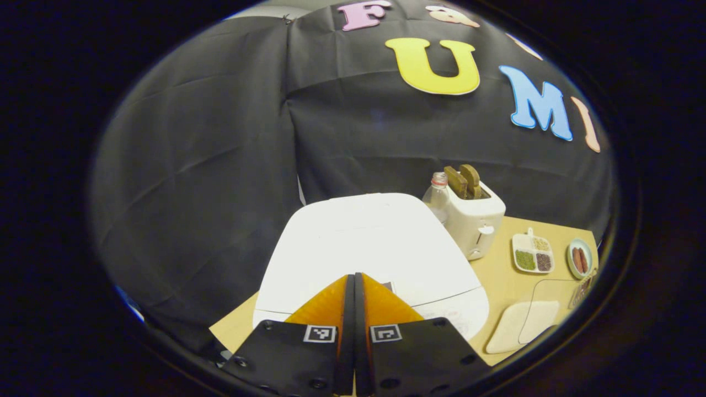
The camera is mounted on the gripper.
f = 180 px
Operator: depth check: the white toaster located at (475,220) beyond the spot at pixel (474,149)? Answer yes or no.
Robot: no
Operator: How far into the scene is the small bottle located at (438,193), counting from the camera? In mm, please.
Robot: 345 millimetres
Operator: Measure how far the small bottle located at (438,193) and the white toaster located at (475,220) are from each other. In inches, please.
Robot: 4.2 inches
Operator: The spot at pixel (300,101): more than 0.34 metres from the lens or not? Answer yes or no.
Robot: yes
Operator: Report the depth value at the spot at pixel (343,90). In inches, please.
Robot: 23.0 inches
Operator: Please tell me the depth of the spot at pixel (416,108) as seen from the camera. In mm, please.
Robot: 524 millimetres
